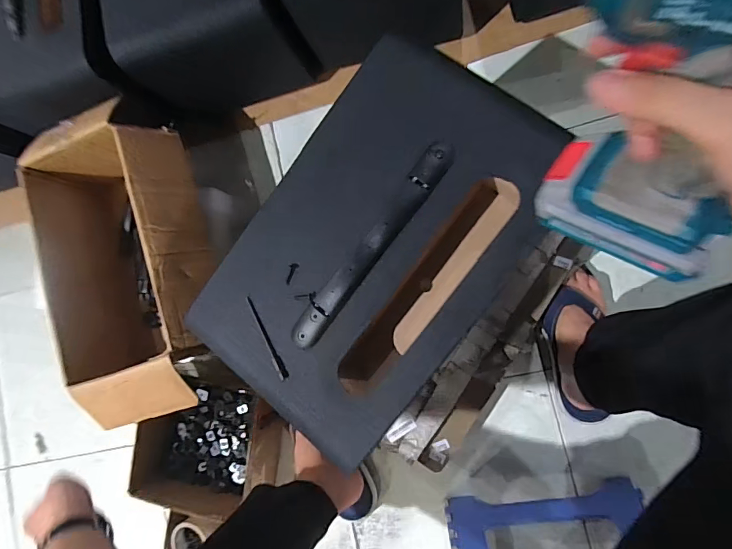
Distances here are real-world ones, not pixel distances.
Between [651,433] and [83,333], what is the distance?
1.017 metres

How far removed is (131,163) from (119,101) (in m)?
0.143

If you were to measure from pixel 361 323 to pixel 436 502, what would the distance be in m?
0.511

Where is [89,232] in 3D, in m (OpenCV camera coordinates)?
(-0.514, -0.078, 0.810)

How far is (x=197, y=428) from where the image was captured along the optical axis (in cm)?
85.4

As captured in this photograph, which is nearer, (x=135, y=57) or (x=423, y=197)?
(x=423, y=197)

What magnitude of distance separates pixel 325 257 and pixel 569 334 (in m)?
0.421

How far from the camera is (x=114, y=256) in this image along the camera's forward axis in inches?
33.19

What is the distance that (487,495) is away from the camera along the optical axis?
0.768 meters

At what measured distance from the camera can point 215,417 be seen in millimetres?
863

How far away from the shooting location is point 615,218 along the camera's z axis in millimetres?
284

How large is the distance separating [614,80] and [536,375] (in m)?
0.637

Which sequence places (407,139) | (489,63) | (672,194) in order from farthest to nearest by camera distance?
(489,63) > (407,139) > (672,194)

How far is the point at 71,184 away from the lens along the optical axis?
769 mm

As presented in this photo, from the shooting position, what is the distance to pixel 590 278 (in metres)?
0.715

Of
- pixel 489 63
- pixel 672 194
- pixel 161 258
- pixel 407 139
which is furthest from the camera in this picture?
pixel 489 63

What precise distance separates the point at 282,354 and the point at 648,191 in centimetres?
36.0

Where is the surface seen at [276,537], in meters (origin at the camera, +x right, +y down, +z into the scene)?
(-0.118, 0.347, 0.574)

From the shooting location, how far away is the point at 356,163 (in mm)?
449

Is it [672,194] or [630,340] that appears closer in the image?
[672,194]

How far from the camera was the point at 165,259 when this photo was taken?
68.4 cm

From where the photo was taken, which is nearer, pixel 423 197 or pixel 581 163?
pixel 581 163

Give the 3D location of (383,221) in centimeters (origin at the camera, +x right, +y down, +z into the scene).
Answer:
(1.8, -5.4, 44.2)
